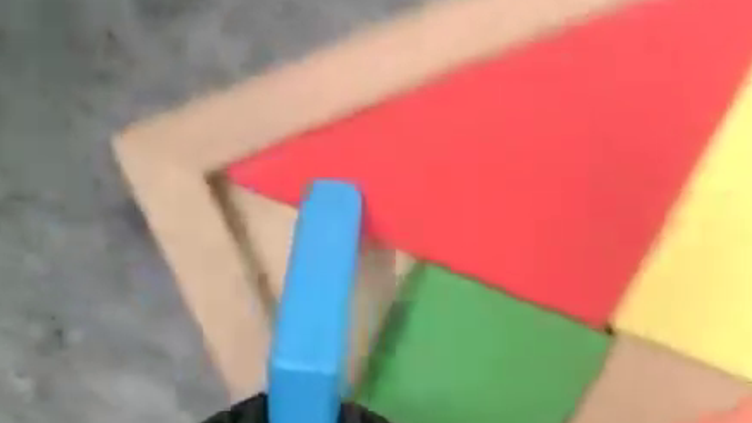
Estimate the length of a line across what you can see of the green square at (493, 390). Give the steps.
Actual size ≈ 3.7 cm
Edge pixels: (379, 341), (565, 422)
Size in pixels = √((565 − 379)² + (422 − 341)²) = 203 px
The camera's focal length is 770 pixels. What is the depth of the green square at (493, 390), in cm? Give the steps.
Depth = focal length × actual size ÷ size in pixels = 770 × 3.7 ÷ 203 = 14.0 cm
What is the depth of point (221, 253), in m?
0.122
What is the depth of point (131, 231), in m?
0.126
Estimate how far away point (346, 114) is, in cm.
12.0
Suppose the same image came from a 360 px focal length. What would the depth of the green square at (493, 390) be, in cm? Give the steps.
Depth = focal length × actual size ÷ size in pixels = 360 × 3.7 ÷ 203 = 6.6 cm
